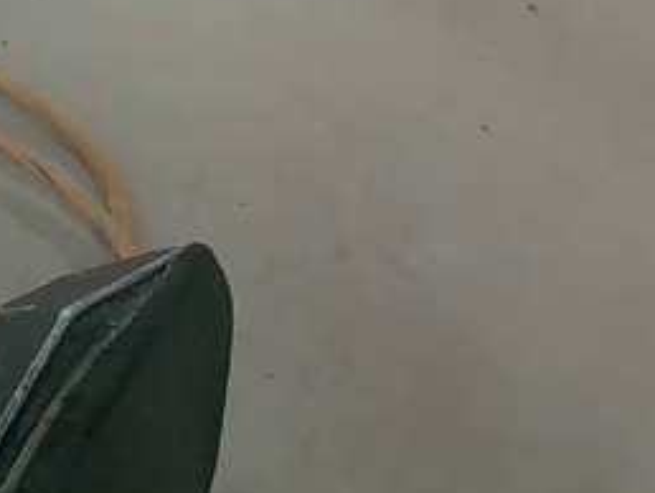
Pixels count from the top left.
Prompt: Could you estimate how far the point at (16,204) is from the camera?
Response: 16.1 centimeters

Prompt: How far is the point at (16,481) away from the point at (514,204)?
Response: 12.7 centimeters

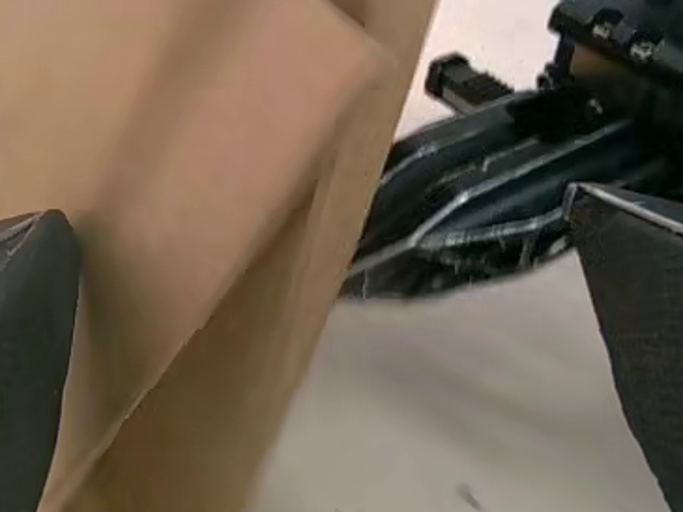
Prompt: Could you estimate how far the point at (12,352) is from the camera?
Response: 6.9 centimeters

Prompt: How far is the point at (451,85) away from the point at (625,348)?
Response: 10.7 centimeters

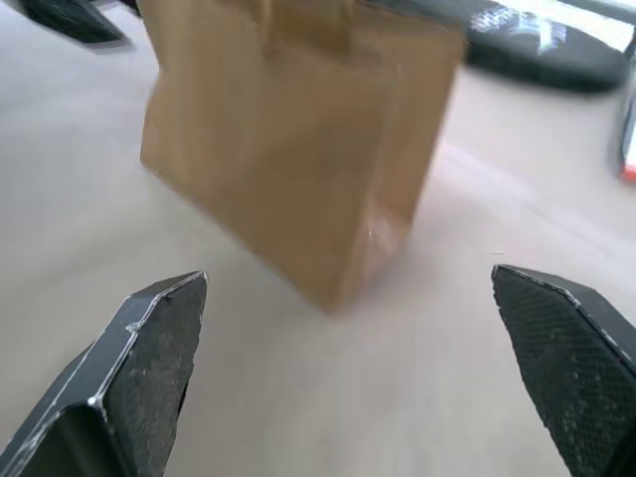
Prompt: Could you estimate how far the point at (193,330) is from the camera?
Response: 9.2 centimeters

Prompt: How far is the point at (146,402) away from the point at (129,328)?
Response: 1.3 centimeters

